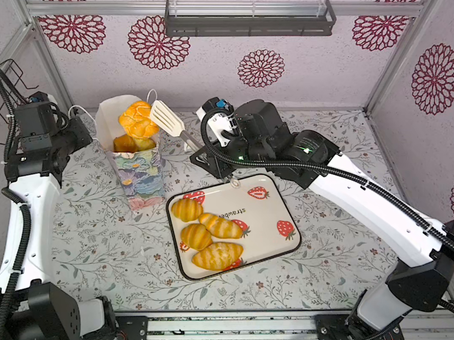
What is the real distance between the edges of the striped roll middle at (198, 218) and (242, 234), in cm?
13.5
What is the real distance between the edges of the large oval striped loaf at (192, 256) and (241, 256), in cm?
13.0
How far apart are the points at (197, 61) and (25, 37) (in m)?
0.54
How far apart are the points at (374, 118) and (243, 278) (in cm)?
85.6
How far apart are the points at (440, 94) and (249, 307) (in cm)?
81.1
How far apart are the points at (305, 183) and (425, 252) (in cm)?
17.5
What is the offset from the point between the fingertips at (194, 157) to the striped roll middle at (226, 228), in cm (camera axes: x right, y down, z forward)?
8.2, 21.5, 21.5
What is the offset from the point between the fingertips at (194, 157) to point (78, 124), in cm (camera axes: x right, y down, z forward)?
-25.2, -7.2, 0.2
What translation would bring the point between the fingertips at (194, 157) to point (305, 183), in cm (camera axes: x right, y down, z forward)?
18.3, 3.1, -18.9
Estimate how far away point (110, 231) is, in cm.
92.8
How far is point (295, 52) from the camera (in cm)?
109.5
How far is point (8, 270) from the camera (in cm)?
41.3
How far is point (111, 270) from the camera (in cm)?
85.9
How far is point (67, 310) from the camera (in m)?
0.45
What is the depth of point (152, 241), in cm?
90.8
